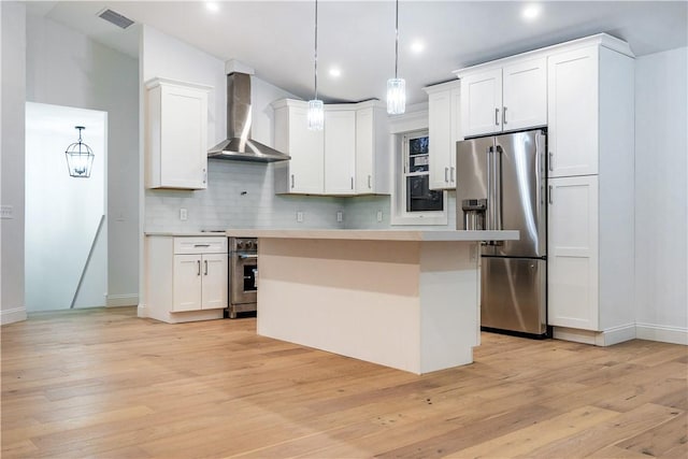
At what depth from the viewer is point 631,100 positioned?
4605 mm

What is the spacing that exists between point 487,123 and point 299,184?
94.2 inches

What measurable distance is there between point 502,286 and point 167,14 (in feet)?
13.0

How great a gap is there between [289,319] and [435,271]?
1.42 metres

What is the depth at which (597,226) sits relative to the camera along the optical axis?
168 inches

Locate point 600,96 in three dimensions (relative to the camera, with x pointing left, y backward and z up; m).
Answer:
(-1.93, -4.27, 1.00)

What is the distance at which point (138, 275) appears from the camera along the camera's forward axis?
6.77 meters

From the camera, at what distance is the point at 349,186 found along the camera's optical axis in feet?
22.2

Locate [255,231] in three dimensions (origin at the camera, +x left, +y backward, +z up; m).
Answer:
(0.65, -4.14, -0.02)

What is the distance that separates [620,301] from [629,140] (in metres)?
1.29

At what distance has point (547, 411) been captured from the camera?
265cm

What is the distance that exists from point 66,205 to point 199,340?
525 centimetres

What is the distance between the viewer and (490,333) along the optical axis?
4.80 metres

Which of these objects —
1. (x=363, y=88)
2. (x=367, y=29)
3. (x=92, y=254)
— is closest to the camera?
(x=367, y=29)

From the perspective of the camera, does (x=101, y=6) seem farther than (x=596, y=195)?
Yes

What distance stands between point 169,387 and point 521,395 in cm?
185

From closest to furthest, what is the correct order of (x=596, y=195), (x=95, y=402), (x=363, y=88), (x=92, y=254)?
(x=95, y=402) < (x=596, y=195) < (x=363, y=88) < (x=92, y=254)

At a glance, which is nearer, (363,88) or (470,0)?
(470,0)

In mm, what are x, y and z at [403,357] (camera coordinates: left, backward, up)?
(-357, -3404, -766)

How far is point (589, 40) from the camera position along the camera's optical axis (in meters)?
4.26

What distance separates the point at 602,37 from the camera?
4.21 meters

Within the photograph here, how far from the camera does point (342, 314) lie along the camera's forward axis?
3.86m

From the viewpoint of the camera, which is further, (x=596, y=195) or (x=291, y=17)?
(x=291, y=17)
